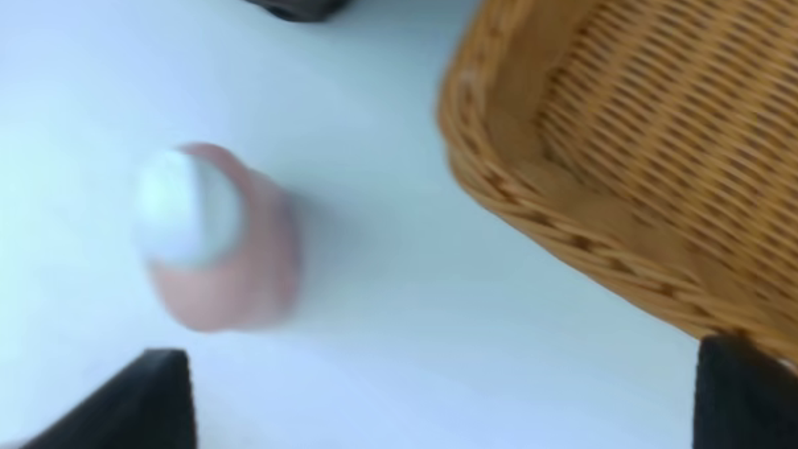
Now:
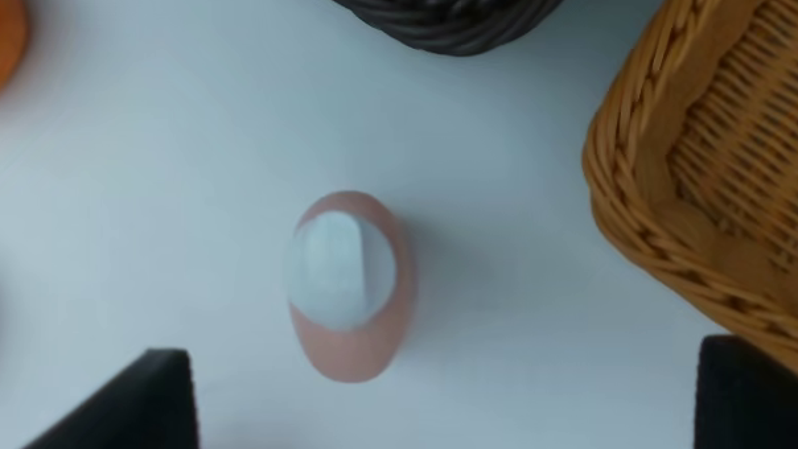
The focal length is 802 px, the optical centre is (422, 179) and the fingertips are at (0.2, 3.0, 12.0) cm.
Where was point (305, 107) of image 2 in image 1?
[183, 79]
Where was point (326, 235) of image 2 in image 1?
[164, 174]
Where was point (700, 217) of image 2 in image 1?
[566, 176]
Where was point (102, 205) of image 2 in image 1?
out of view
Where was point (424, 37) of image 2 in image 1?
out of view
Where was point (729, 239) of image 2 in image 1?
[594, 196]
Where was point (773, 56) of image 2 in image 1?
[630, 22]
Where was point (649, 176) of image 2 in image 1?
[508, 134]
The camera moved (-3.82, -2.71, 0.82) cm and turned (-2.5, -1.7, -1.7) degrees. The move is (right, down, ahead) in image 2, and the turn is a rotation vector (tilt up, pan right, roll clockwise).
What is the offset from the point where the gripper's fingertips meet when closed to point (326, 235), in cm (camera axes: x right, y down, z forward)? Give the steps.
In image 1: (164, 174)
Lens distortion: small
Without the rotation = (164, 174) rotated by (2.5, 1.7, 1.7) degrees = (190, 132)
Disparity in x = 190 - 326 = -136 px
Pixels from centre = 190 - 422 = -232 px
Depth = (focal length * move right - pixels from centre * move ahead) / disparity = (802 * (-3.82) - (-232) * 0.82) / (-136) = (-3063.64 - (-190.24)) / (-136) = -2873.4 / (-136) = 21.1 cm
Right of the camera = (x - centre x) * depth / focal length = (326 - 422) * 21.1 / 802 = -2.5 cm
Down from the camera = (y - centre y) * depth / focal length = (235 - 179) * 21.1 / 802 = 1.5 cm
From the fingertips = (right, down, depth) - fingertips = (-2.5, 1.5, 21.1) - (0.2, 3.0, 12.0) = (-2.7, -1.5, 9.1) cm
Between the fingers? no
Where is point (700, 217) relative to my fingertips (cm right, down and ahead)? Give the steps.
In image 1: (566, 176)
Lens distortion: small
Without the rotation = (566, 176) rotated by (2.5, 1.7, 1.7) degrees = (591, 146)
Disparity in x = 591 - 700 = -109 px
Pixels from centre = 591 - 422 = 169 px
Depth = (focal length * move right - pixels from centre * move ahead) / disparity = (802 * (-3.82) - 169 * 0.82) / (-109) = (-3063.64 - 138.58) / (-109) = -3202.22 / (-109) = 29.4 cm
Right of the camera = (x - centre x) * depth / focal length = (700 - 422) * 29.4 / 802 = 10.2 cm
Down from the camera = (y - centre y) * depth / focal length = (217 - 179) * 29.4 / 802 = 1.4 cm
From the fingertips = (right, down, depth) - fingertips = (10.2, 1.4, 29.4) - (0.2, 3.0, 12.0) = (10.0, -1.6, 17.4) cm
Between the fingers? no
